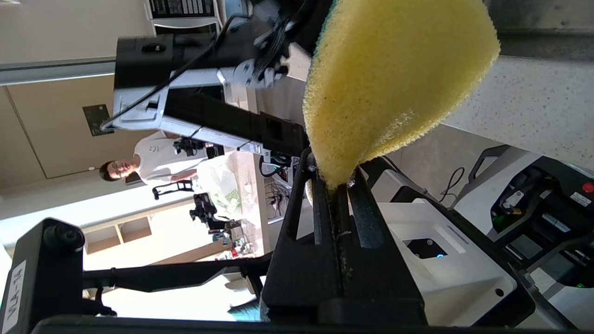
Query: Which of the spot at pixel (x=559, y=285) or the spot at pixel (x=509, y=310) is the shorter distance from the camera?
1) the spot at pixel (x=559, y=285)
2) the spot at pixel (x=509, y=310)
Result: 2
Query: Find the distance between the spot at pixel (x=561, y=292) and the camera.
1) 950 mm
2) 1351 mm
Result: 1
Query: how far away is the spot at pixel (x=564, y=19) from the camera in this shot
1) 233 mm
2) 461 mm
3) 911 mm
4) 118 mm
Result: 2
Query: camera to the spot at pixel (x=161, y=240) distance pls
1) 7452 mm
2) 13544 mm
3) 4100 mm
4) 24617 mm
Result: 3
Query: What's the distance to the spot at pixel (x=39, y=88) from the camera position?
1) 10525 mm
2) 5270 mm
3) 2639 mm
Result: 3
